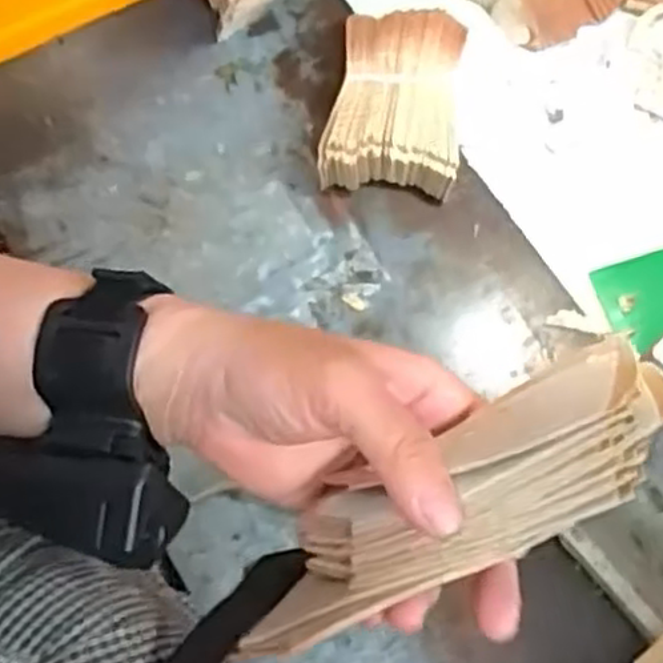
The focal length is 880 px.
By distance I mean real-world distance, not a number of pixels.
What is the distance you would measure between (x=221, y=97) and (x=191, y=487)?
0.242 meters

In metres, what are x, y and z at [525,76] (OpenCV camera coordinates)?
(0.122, -0.160, 0.534)

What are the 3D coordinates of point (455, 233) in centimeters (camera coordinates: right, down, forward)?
(7.3, -5.7, 50.0)

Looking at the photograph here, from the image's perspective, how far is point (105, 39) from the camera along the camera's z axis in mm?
558

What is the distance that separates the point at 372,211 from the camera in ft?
1.655

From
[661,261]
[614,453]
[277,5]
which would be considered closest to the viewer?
[614,453]

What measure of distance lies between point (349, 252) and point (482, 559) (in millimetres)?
259

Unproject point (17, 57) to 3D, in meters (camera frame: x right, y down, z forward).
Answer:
(-0.192, -0.170, 0.556)

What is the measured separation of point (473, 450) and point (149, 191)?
0.316 m

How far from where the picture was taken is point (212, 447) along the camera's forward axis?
314mm

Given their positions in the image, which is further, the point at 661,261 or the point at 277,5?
the point at 277,5

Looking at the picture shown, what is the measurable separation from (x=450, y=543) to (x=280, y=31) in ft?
1.278

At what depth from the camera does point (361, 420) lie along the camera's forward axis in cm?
26.2

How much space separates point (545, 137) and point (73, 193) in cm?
28.3

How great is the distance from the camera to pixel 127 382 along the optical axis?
1.015 ft

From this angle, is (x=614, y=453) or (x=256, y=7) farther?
(x=256, y=7)

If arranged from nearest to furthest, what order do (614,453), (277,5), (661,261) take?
(614,453), (661,261), (277,5)

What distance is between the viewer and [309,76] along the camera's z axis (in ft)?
1.779

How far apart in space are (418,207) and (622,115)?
0.142 metres

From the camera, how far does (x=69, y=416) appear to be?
320mm

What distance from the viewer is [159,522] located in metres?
0.306

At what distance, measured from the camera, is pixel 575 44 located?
54.2 cm
